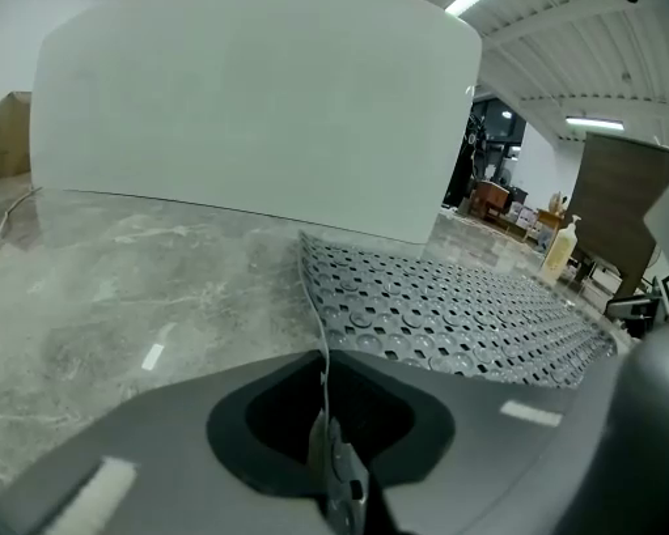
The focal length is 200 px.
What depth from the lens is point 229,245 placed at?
9.83 inches

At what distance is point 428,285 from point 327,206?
0.825 feet

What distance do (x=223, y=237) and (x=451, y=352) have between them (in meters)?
0.32

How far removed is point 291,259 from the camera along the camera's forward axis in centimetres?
25.5

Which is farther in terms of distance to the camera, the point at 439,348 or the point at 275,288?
the point at 275,288

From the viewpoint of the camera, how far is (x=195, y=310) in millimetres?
142

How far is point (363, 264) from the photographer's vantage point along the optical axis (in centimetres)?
27.9

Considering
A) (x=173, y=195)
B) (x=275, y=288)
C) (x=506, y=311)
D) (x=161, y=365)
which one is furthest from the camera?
(x=173, y=195)

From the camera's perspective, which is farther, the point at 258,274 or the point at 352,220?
the point at 352,220

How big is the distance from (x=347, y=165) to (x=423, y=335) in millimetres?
331

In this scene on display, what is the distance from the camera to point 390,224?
437 mm

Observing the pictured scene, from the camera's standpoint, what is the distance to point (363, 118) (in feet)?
1.04

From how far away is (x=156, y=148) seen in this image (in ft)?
0.93

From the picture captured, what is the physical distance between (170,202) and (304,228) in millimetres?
310

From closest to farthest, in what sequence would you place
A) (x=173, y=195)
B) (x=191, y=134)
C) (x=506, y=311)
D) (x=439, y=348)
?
1. (x=439, y=348)
2. (x=506, y=311)
3. (x=191, y=134)
4. (x=173, y=195)

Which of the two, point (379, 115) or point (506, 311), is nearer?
point (506, 311)

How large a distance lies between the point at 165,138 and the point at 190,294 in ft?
1.26

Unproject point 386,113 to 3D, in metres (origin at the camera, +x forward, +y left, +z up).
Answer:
(0.316, -0.106, 0.299)

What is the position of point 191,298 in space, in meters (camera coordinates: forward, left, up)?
(0.151, 0.126, -0.030)

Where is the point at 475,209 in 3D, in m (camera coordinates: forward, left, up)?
(3.726, -3.120, 1.225)

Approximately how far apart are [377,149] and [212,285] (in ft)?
1.22

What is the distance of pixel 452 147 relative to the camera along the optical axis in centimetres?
36.1

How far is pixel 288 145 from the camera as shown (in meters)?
0.33
